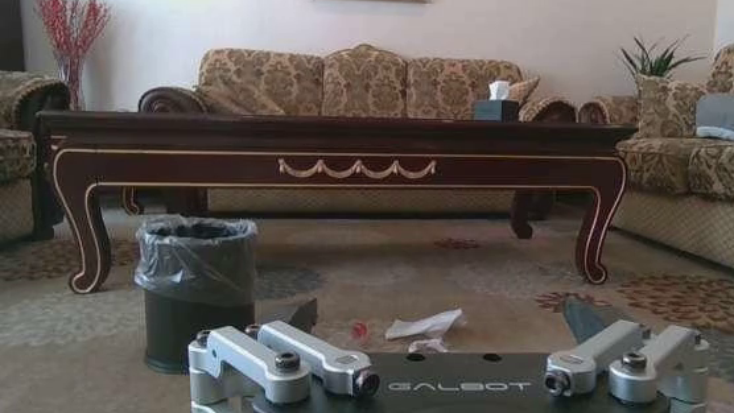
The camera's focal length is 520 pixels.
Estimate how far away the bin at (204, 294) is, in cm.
96.5
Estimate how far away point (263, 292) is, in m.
1.495
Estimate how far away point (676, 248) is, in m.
2.005
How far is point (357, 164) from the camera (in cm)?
149.5
